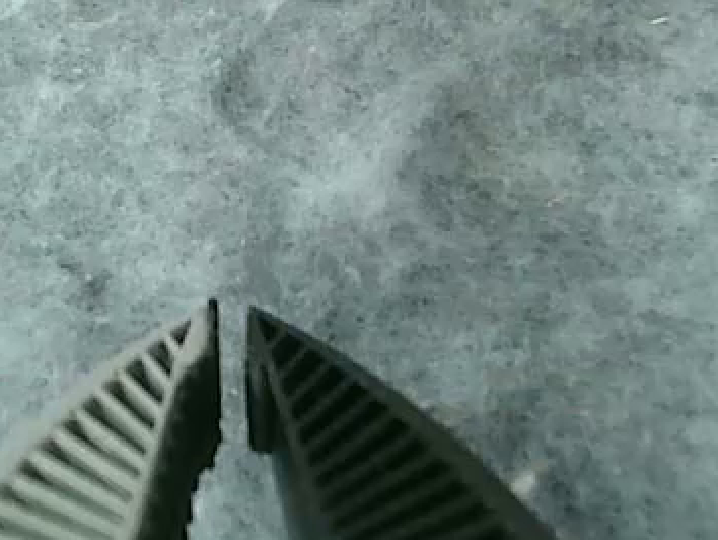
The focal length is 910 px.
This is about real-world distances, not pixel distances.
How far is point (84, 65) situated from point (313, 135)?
4.3 centimetres

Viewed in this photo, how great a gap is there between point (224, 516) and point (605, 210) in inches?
3.11

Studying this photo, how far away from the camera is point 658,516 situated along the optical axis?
143mm

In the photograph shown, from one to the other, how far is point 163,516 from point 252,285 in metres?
0.06

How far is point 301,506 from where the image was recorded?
0.331 feet

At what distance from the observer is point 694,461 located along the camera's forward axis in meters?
0.14

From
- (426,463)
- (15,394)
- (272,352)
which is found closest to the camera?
(426,463)

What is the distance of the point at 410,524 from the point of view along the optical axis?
0.10 m

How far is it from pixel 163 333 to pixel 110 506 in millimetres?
34

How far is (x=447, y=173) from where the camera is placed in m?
0.15

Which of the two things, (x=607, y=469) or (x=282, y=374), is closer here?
(x=282, y=374)

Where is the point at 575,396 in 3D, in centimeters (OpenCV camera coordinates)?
(3.4, 2.0, 14.7)

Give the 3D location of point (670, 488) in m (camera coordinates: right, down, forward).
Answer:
(0.047, 0.033, 0.144)

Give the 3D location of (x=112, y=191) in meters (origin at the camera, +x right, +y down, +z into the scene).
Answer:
(-0.042, -0.013, 0.154)

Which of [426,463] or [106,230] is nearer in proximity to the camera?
[426,463]

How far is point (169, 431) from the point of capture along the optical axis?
10.8 centimetres

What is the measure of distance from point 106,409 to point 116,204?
5.2 centimetres

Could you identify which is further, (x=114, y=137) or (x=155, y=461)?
(x=114, y=137)

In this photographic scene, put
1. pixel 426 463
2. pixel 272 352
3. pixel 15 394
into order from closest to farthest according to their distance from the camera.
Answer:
pixel 426 463, pixel 272 352, pixel 15 394

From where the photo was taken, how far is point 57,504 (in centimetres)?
9.4

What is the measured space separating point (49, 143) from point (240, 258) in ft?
0.13

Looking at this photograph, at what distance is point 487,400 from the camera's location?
0.15 meters

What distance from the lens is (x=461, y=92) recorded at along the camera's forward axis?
15.7 centimetres
